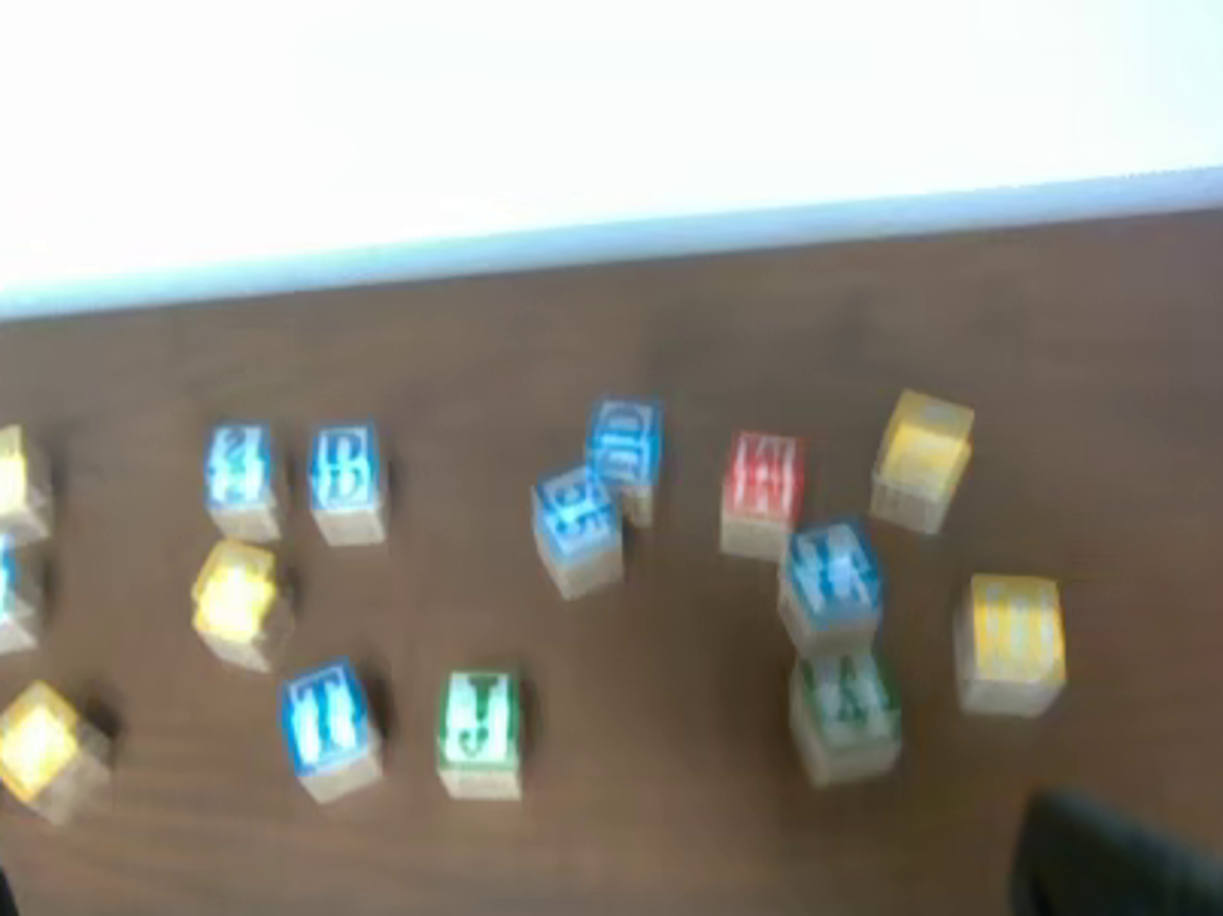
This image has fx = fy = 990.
Input: Depth of the yellow-lettered cube at (1012,650) from the viewer?
Output: about 36.2 cm
Input: Before I do anything, I need to know how wide the green-faced block at (477,747) is.
Output: about 3.1 cm
Input: Give the true size of the green-faced block at (477,747) along its longest axis.
Output: about 4.8 cm
Input: What's the range from the camera to the green-faced block at (477,747)?
Output: about 37.2 cm
Input: Roughly how long would you say the yellow-lettered cube at (1012,650) is?
Output: about 5.5 cm
